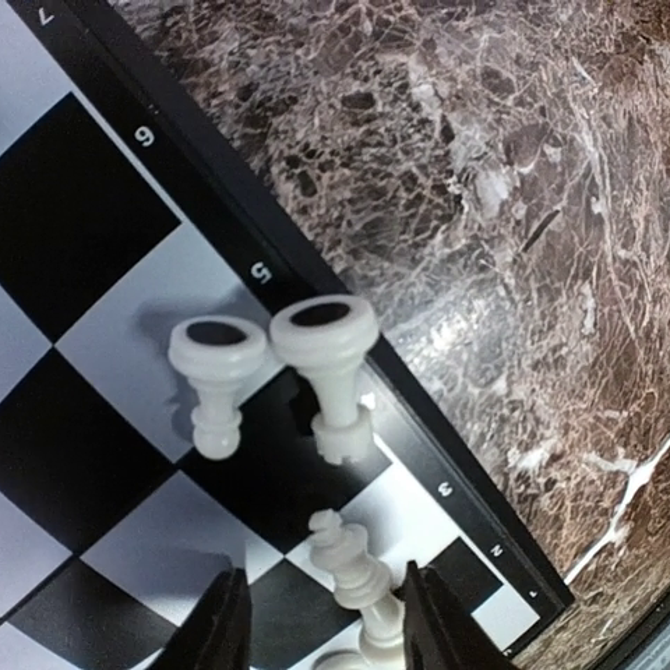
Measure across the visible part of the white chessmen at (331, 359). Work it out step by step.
Real size ~ 3.0 cm
Edge pixels: (316, 298), (356, 460)
Size in pixels = sqrt((356 - 316)**2 + (460 - 298)**2) = 167 px
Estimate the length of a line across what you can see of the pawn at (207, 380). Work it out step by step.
Real size ~ 2.0 cm
Edge pixels: (194, 427), (227, 316)
Size in pixels = sqrt((227 - 194)**2 + (427 - 316)**2) = 116 px
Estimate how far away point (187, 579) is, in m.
0.09
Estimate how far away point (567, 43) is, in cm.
10.7
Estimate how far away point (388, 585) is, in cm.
10.1
